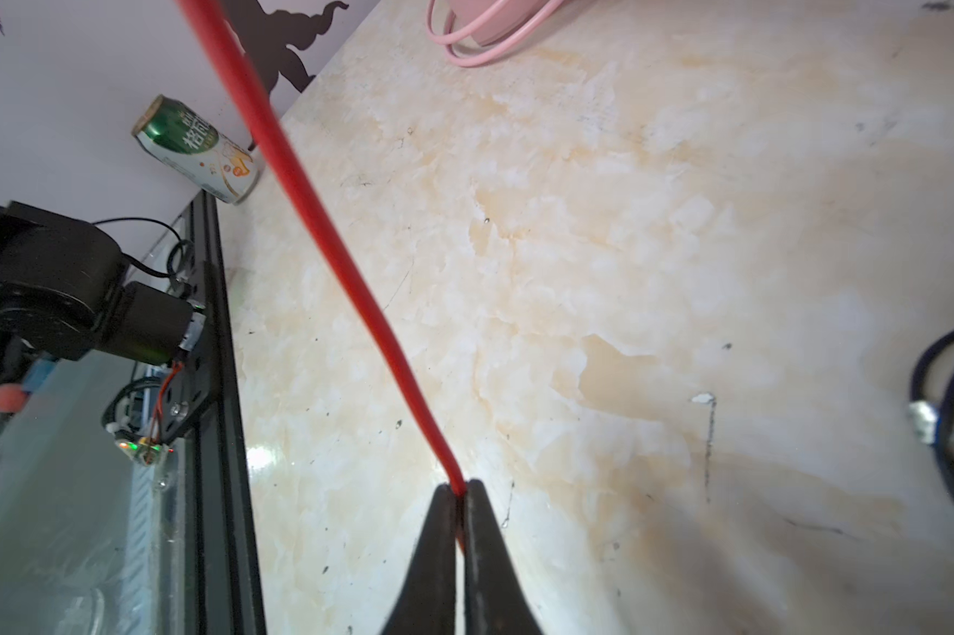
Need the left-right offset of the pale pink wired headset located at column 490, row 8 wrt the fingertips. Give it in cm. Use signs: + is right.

2.6

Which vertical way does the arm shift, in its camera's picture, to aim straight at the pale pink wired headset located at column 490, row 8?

up

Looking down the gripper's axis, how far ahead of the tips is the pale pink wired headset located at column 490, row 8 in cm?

24.9

